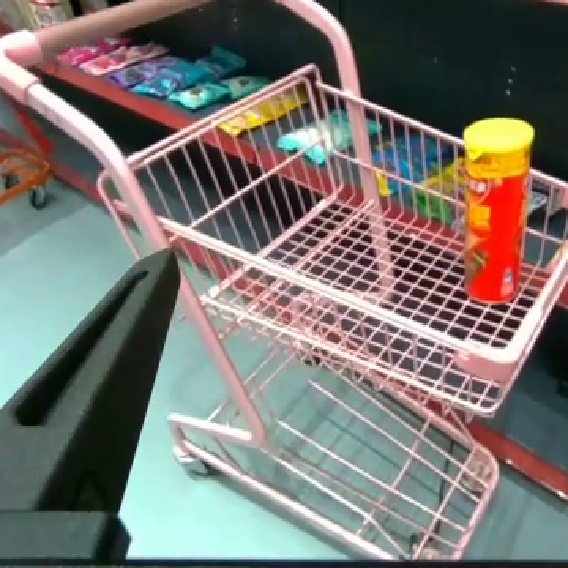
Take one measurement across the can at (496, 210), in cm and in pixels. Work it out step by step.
True size ≈ 6.2 cm
Edges: (466, 210), (526, 210)
Size in pixels = 526 - 466 = 60 px
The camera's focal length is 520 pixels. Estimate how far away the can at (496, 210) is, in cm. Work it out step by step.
Distance = focal length × true size / size in pixels = 520 × 6.2 / 60 = 53.7 cm
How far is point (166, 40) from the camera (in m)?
1.479
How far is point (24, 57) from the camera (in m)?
0.500
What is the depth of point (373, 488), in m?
1.037
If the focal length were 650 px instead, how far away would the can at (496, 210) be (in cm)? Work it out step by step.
Distance = focal length × true size / size in pixels = 650 × 6.2 / 60 = 67.2 cm
